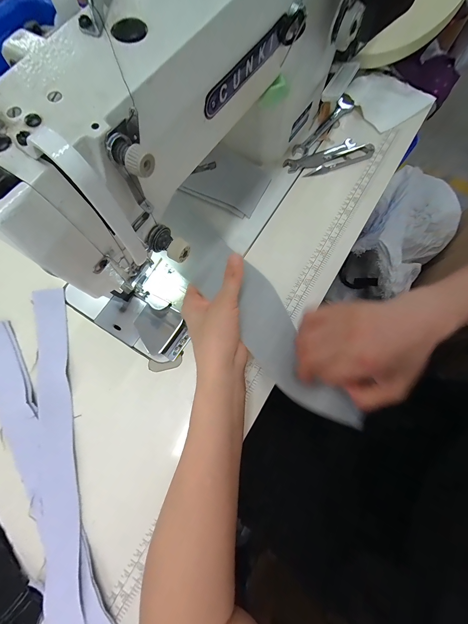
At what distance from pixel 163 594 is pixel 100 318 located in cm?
27.5

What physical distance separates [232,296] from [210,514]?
0.613 feet

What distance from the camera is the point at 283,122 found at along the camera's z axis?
34.2 cm

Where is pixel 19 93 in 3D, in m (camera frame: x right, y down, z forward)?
(-0.117, -0.119, 0.139)

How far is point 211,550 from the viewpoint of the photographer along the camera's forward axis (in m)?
0.198

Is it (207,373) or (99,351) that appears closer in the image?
(207,373)

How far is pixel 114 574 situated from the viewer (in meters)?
0.254

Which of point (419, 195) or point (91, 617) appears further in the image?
point (419, 195)

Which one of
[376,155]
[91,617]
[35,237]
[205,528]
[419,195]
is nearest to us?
[35,237]

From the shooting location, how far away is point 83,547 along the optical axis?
25.8cm

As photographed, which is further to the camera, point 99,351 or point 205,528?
point 99,351

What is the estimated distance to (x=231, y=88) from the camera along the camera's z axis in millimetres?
204

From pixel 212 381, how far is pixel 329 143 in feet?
1.332

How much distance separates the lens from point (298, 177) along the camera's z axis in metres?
0.394

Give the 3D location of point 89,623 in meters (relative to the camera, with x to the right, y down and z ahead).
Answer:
(-0.136, 0.292, 0.239)

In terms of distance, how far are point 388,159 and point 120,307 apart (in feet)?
1.533

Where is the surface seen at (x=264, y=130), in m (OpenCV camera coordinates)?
(0.039, -0.233, 0.327)

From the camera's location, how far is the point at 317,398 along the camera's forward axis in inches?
10.47

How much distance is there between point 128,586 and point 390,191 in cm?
117.5

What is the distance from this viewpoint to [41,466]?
0.277m

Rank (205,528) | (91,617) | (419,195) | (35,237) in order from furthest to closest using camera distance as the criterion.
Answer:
(419,195) > (91,617) > (205,528) > (35,237)

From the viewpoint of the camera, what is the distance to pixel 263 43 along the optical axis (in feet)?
0.675

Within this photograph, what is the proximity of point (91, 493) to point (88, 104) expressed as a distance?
1.126 feet
